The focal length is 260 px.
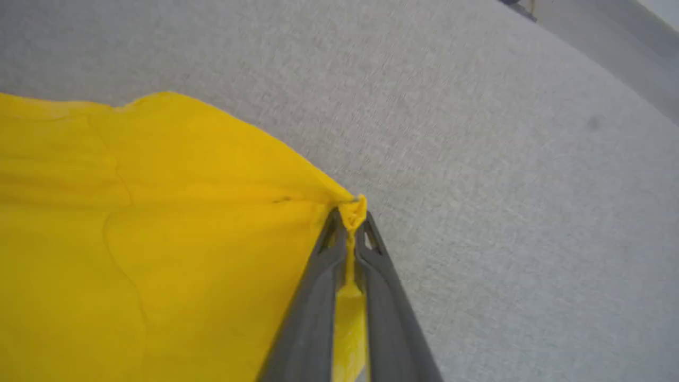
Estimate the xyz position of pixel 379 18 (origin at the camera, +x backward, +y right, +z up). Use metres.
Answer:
(-0.175, 0.026, 0.116)

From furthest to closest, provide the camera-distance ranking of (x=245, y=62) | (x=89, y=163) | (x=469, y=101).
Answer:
(x=469, y=101) → (x=245, y=62) → (x=89, y=163)

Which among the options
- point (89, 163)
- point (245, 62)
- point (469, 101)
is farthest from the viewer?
point (469, 101)

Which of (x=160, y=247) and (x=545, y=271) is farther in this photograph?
(x=545, y=271)

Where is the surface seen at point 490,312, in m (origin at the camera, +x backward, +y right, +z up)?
(-0.159, 0.092, -0.075)

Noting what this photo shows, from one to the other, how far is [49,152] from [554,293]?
0.30 meters

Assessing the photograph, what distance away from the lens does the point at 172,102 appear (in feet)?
0.45

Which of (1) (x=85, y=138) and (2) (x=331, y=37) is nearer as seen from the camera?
(1) (x=85, y=138)

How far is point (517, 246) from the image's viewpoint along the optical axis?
0.17 metres

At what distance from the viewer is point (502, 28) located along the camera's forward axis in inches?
7.60

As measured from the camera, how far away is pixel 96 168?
127mm

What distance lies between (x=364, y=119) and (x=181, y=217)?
0.383 ft

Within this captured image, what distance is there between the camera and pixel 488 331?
157 millimetres

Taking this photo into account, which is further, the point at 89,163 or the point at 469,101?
the point at 469,101

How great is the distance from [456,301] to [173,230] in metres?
0.16

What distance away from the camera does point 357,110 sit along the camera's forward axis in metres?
0.16

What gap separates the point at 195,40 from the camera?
15.2 cm

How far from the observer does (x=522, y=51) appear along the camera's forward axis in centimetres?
19.3

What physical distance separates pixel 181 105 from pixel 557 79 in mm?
259

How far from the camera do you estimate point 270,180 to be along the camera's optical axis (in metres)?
0.14

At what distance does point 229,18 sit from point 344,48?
0.238 ft

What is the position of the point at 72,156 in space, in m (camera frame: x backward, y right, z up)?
(-0.125, -0.134, 0.017)

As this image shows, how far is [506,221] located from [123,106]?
0.23 metres
